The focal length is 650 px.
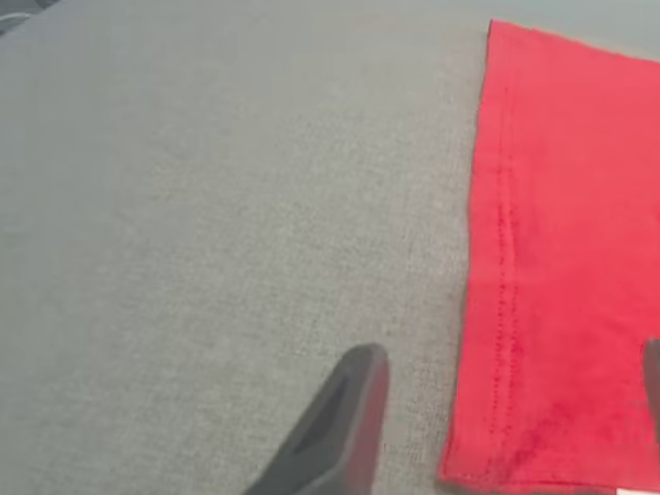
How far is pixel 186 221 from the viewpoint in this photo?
276mm

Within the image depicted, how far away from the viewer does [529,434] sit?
0.192 m

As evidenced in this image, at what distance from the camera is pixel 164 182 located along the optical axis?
0.962ft

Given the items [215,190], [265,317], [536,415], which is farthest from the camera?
[215,190]

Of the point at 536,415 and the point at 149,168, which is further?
the point at 149,168

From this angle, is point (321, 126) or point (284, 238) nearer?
point (284, 238)

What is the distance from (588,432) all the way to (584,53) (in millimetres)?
279

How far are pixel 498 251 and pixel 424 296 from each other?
0.037m

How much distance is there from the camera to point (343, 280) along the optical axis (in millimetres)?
248

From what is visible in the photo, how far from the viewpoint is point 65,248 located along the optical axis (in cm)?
26.8

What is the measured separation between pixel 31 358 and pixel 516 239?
0.170 m

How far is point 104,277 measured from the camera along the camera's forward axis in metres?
0.256

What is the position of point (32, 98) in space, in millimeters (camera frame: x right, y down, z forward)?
(-128, -65, 344)

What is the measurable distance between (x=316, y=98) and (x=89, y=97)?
3.94 inches

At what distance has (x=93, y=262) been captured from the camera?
262 millimetres

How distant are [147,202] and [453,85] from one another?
0.546ft

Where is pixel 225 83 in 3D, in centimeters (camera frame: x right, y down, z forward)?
(-4.7, -7.9, 35.2)

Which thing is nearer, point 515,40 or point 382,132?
point 382,132

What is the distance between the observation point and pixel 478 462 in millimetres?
186

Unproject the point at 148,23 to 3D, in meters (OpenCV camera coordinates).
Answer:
(-0.092, -0.119, 0.401)

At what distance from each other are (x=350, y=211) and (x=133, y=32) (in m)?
0.186

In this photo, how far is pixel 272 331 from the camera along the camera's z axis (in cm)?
23.3

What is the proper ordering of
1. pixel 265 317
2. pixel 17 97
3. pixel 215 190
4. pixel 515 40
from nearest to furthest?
pixel 265 317 < pixel 215 190 < pixel 17 97 < pixel 515 40
